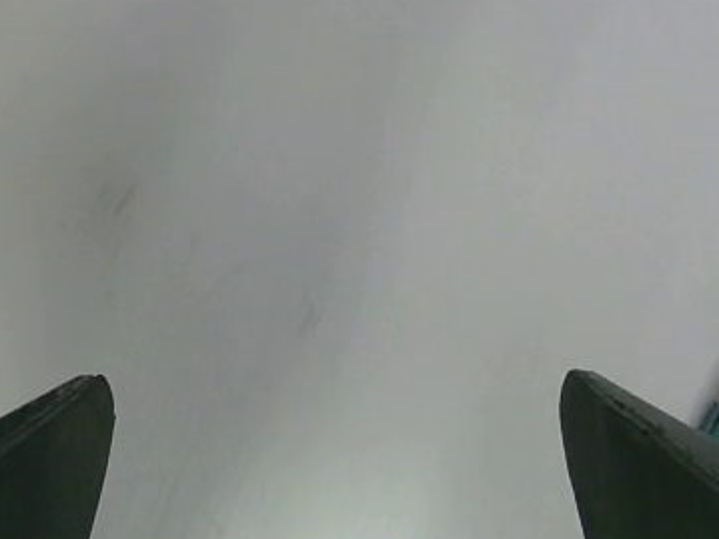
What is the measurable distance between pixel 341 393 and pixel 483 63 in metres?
0.161

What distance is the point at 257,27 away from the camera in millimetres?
328

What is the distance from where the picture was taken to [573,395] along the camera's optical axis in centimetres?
14.3

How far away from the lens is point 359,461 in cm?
32.0

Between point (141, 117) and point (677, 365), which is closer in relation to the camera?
point (141, 117)

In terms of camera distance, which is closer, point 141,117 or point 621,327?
point 141,117

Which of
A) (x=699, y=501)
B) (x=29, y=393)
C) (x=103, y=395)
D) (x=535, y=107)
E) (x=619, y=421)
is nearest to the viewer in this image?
(x=699, y=501)

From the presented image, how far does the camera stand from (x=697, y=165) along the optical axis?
0.385 m

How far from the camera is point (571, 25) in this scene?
0.373 m

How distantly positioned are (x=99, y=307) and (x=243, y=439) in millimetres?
77

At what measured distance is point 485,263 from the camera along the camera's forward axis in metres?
0.346

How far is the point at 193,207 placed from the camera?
312mm

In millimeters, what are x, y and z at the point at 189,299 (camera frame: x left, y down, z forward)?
(68, 12, 308)

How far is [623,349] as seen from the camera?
36.2 centimetres

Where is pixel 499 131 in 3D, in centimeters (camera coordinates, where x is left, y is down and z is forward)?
(-6.3, -6.2, 35.6)

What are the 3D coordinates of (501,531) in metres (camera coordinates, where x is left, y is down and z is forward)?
(-0.061, 0.113, 0.335)

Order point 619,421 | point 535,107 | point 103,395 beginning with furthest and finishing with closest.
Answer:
point 535,107
point 103,395
point 619,421

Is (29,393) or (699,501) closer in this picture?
(699,501)

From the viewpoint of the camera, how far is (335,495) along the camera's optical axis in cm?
31.6

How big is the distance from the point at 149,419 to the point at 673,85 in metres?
0.290

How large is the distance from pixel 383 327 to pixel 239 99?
112 millimetres
